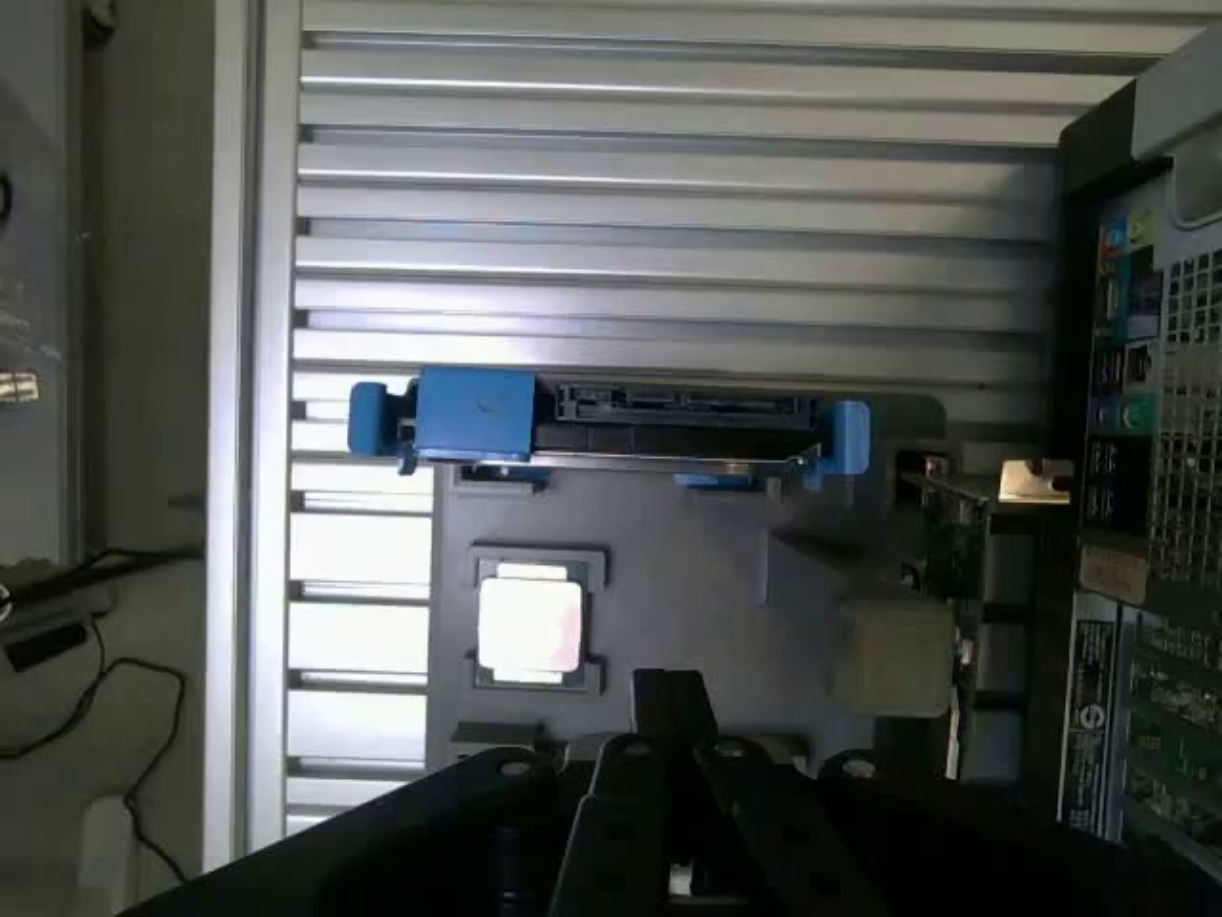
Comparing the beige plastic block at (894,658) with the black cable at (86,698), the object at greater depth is the black cable.
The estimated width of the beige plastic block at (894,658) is 0.03m.
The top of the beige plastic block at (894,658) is 0.15m above the work surface.
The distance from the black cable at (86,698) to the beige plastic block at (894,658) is 1.42m.
